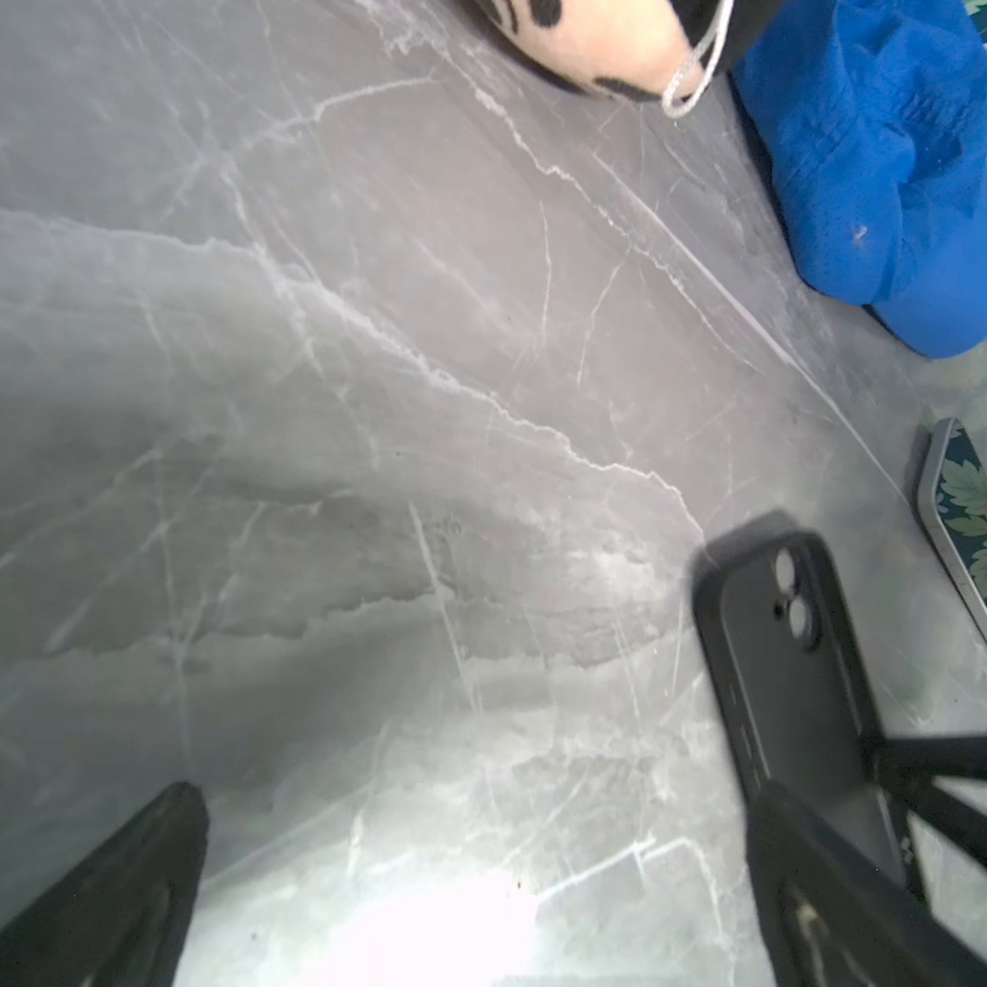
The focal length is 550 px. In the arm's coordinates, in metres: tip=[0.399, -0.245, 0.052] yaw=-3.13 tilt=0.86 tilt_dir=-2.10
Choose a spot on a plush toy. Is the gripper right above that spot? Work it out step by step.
Plush toy: pixel (635, 49)
Spot straight below the gripper: (385, 774)
Offset right in the picture ≈ 0.042 m
Offset up in the picture ≈ 0.171 m
Picture right, in the arm's axes = (cos(yaw), sin(yaw)) = (cos(-3.13), sin(-3.13)) = (-1.000, -0.012)
Picture up, in the arm's axes = (-sin(yaw), cos(yaw)) = (0.012, -1.000)
Move = offset right × picture right + offset up × picture up = 0.042 × (-1.000, -0.012) + 0.171 × (0.012, -1.000) = (-0.040, -0.172) m
Goal = tip + move = (0.399, -0.245) + (-0.040, -0.172) = (0.359, -0.417) m
Length of the move = √((-0.040)² + (-0.172)²) = 0.177 m
Lined up (within 0.02 m)? 0.177 ≥ 0.02, so no
